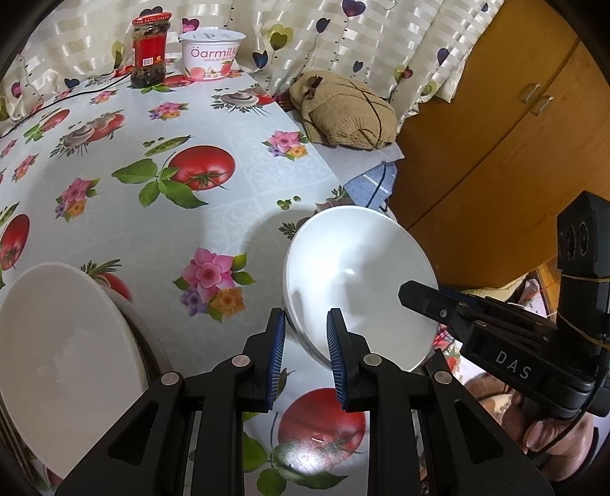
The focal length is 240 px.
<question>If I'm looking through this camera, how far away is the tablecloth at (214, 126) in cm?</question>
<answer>23.5</answer>
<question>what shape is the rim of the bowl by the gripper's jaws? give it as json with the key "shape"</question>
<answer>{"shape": "round"}</answer>
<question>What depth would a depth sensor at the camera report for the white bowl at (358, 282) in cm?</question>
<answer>17.6</answer>
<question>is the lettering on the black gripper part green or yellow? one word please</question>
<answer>white</answer>
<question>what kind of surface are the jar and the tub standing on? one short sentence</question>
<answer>they're on a table covered with a cloth printed with tomatoes and flowers.</answer>
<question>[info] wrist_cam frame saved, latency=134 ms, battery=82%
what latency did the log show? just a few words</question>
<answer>134 ms</answer>
